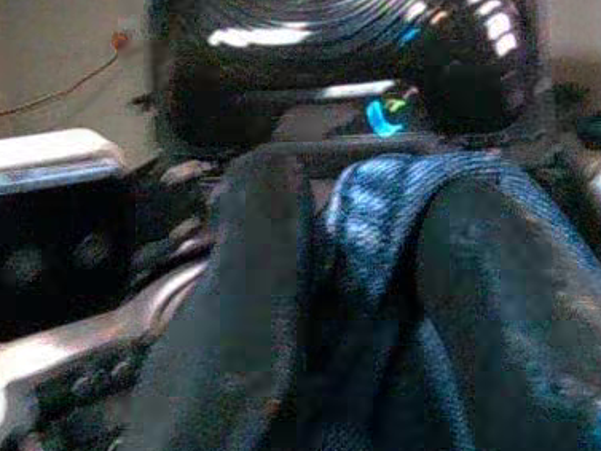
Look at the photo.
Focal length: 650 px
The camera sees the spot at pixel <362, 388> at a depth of 9 centimeters.
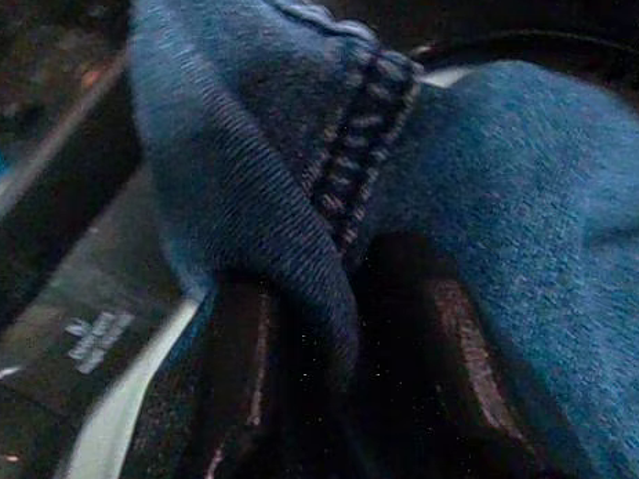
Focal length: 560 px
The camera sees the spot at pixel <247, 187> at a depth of 8 centimeters.
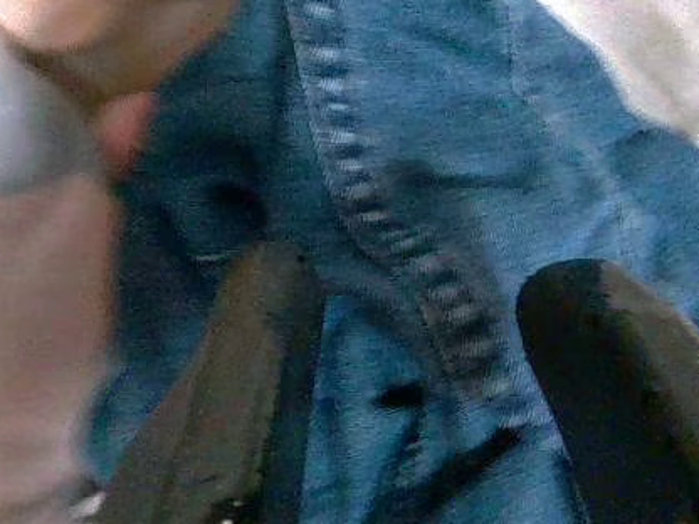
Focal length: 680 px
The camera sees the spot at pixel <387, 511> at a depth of 14 centimeters.
